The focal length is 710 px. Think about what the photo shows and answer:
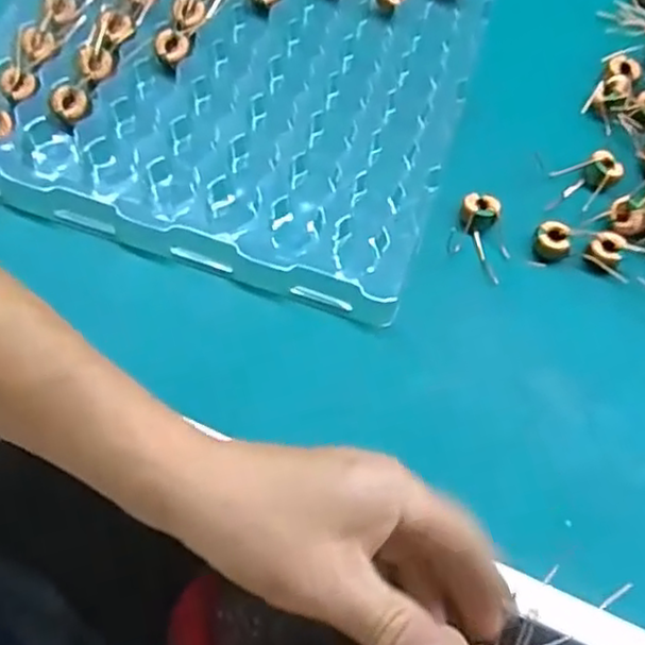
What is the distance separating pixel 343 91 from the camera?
444 millimetres

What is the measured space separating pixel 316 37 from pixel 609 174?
0.199 metres

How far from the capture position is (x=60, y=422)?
28.2 centimetres

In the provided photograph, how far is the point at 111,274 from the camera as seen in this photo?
0.408 m

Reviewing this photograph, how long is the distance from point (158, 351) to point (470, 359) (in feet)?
0.581

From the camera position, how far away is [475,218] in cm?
41.7

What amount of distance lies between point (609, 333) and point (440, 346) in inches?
3.82

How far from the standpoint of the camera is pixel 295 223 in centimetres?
40.0

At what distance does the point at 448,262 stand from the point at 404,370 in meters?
0.069

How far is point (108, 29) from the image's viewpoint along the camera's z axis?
17.25 inches

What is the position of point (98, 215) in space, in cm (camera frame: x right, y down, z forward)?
(-12.6, -5.9, 39.3)

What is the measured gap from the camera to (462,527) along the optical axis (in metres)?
0.290

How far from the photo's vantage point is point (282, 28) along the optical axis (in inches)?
18.10

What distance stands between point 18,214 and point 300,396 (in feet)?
0.630

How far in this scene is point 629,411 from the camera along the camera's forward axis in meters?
0.392

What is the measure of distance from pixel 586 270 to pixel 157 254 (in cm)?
24.3

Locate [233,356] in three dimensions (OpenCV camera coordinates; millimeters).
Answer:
(-53, 20, 405)

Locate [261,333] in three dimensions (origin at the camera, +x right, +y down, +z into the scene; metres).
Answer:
(-0.036, 0.007, 0.401)
